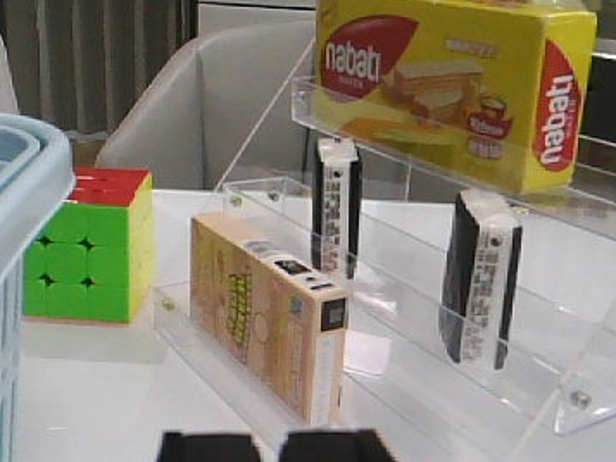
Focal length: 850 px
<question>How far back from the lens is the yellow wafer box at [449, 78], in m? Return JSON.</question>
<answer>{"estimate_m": 0.478}</answer>
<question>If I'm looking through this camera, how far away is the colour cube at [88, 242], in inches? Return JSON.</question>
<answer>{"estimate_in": 22.8}</answer>
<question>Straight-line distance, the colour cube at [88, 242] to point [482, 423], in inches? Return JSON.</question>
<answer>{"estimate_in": 11.2}</answer>
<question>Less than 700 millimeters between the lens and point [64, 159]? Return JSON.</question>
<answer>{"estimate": true}</answer>
